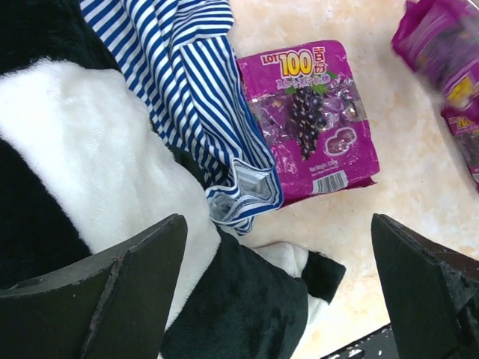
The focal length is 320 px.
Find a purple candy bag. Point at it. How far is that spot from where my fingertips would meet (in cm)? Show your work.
Where the fingertips would meet: at (278, 221), depth ≈ 14.9 cm
Purple candy bag: at (300, 89), depth ≈ 33.7 cm
Forward = object depth − fingertip depth = 33.7 − 14.9 = 18.8 cm
Right of the fingertips ≈ 2.3 cm
Down from the fingertips ≈ -11.4 cm
Straight-line distance = √(forward² + right² + down²) = √(18.8² + 2.3² + (-11.4)²) = 22.1 cm
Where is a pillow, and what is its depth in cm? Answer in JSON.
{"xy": [69, 171], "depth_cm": 15.5}
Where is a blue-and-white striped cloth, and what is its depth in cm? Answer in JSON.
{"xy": [164, 35], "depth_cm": 32.6}
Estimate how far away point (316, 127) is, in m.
0.34
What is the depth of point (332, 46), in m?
0.36
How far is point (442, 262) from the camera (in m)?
0.09
